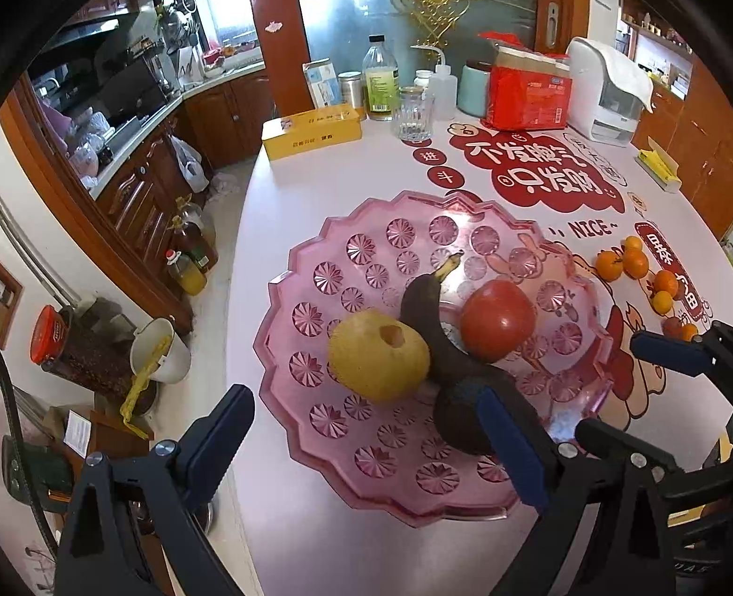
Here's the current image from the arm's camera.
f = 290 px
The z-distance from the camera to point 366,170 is seventeen inches.
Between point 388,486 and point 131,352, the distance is forty-nine inches.
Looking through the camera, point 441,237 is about eleven inches away.
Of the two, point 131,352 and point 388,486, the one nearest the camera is point 388,486.
